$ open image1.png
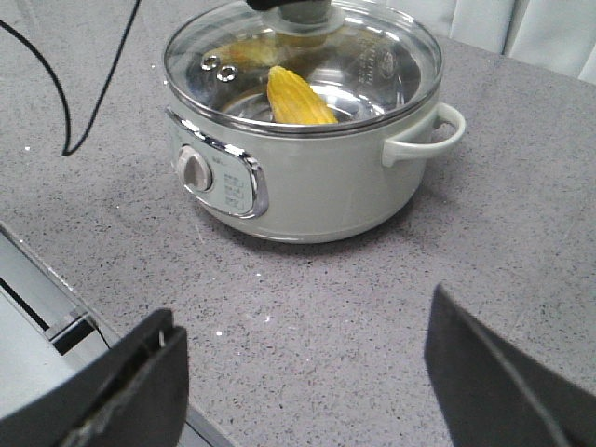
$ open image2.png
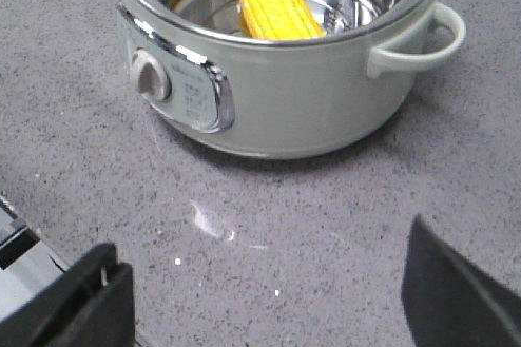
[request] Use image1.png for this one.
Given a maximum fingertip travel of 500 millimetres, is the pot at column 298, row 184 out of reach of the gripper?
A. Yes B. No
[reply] B
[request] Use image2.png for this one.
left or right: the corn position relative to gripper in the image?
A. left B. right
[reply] B
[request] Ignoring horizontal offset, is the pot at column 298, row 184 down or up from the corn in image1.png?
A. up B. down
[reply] B
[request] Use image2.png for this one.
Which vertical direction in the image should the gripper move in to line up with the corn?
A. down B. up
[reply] B
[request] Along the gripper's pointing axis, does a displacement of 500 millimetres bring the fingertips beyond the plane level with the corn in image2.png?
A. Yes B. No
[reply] A
